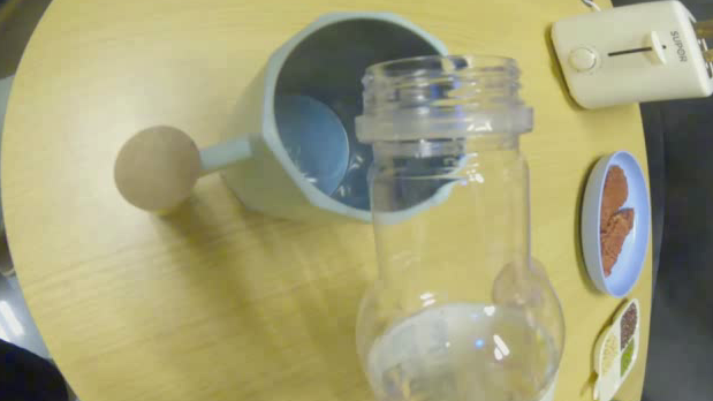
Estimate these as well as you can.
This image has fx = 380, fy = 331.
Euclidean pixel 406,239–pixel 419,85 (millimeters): 40
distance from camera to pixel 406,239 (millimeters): 86
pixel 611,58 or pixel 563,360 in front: pixel 611,58
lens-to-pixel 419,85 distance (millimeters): 78
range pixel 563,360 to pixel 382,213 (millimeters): 408
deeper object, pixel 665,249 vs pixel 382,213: pixel 665,249
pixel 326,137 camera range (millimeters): 238
